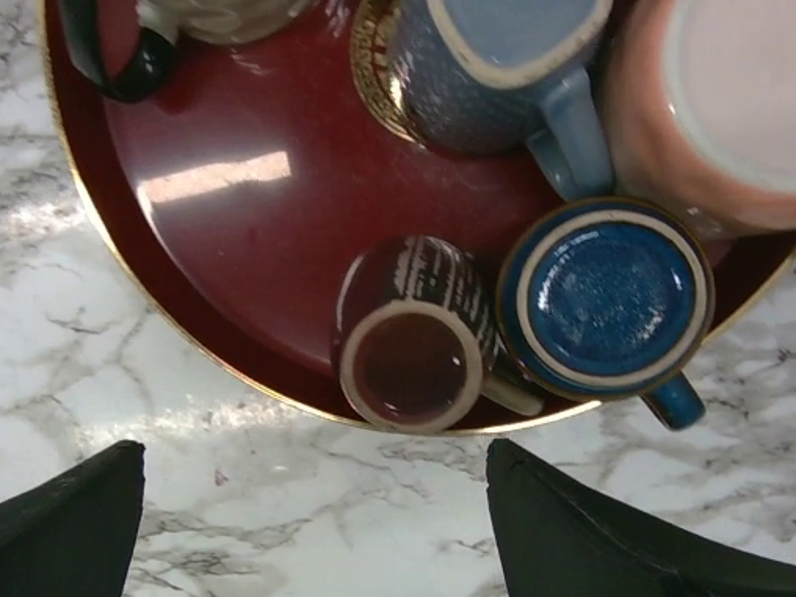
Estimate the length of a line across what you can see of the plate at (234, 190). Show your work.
Real span ≈ 13.3 cm
Edges: (132, 274), (383, 54)
Span in pixels = √((383 − 132)² + (274 − 54)²) = 334 px
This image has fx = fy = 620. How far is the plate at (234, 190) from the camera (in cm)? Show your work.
Depth = focal length × real span ÷ span in pixels = 620 × 13.3 ÷ 334 = 24.7 cm
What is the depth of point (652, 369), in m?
0.173
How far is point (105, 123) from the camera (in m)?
0.253
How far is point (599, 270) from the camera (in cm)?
17.3
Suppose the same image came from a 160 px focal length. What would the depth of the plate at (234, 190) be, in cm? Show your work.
Depth = focal length × real span ÷ span in pixels = 160 × 13.3 ÷ 334 = 6.4 cm
